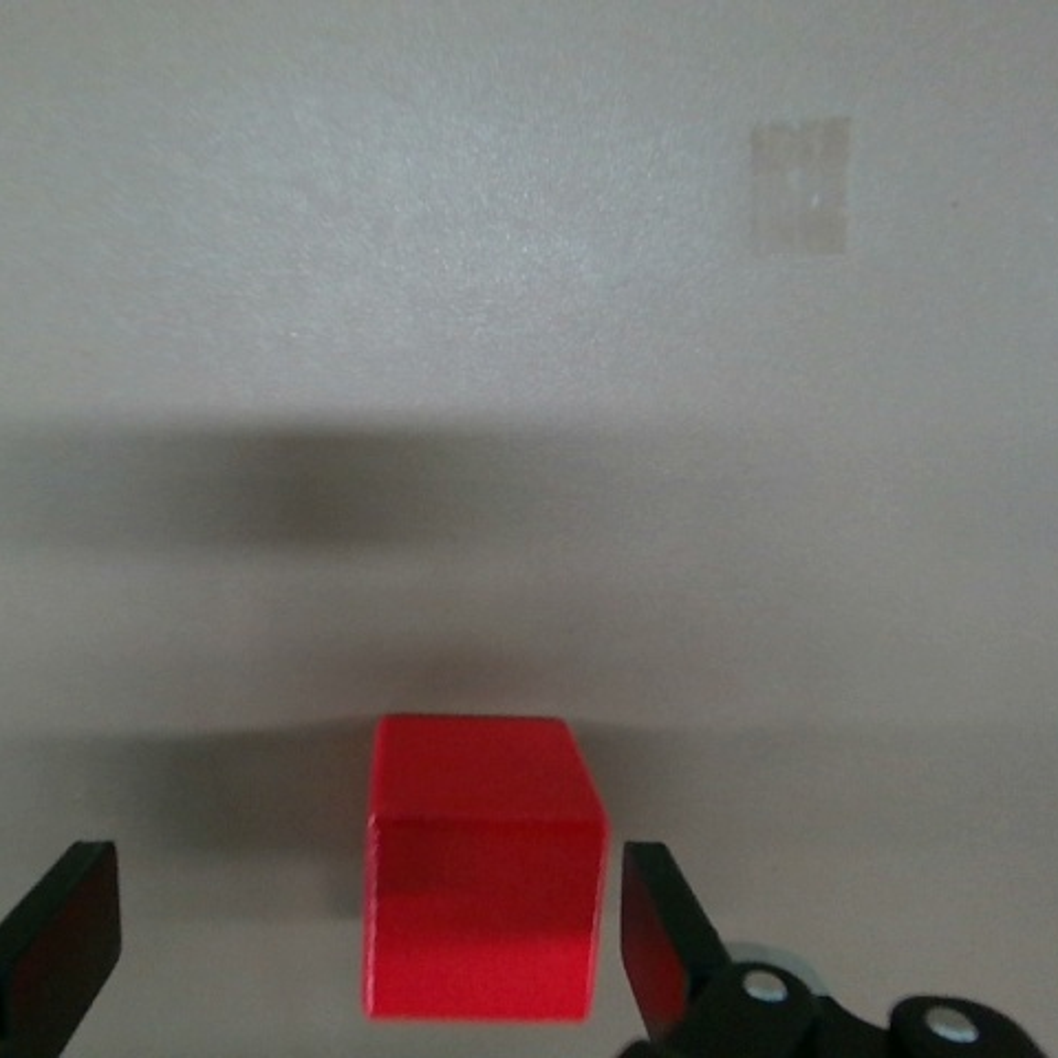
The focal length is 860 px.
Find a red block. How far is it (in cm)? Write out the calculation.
Position in the image: (490, 832)
Edge pixels: (367, 865), (603, 870)
Span in the image = sqrt((603 - 367)^2 + (870 - 865)^2) = 236 px
True span: about 4.7 cm
Depth = focal length * true span / span in the image = 860 * 4.7 / 236 = 17.1 cm
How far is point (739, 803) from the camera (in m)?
0.220
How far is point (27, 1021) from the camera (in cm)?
11.6
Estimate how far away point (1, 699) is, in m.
0.206
